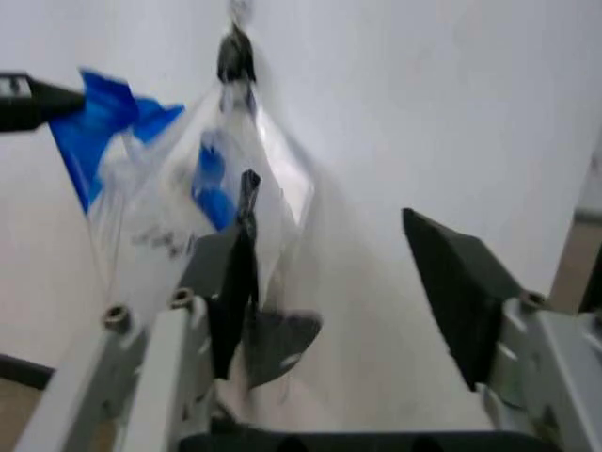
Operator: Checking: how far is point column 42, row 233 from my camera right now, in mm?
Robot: The camera is 612 millimeters from point column 42, row 233.
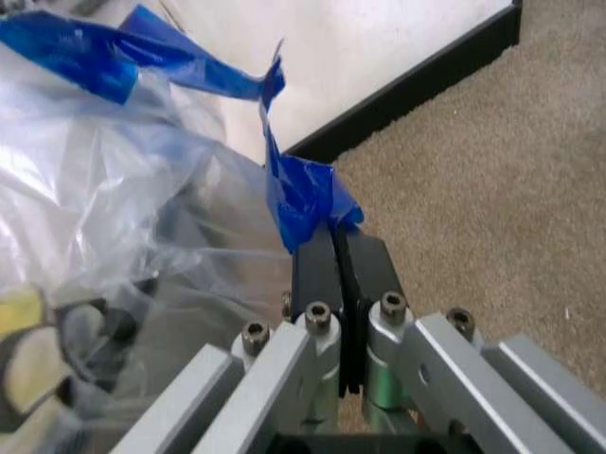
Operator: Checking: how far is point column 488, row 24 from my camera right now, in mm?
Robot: The camera is 440 millimeters from point column 488, row 24.
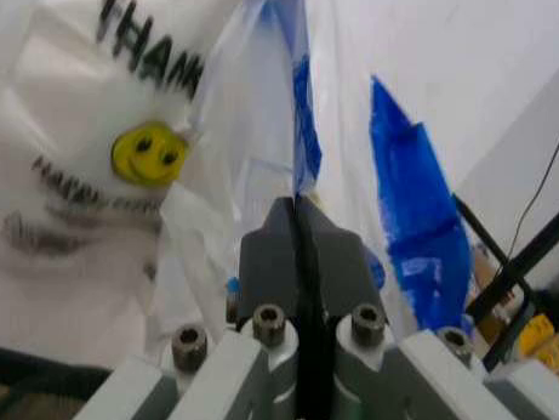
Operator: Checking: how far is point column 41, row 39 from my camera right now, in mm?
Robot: The camera is 346 millimeters from point column 41, row 39.
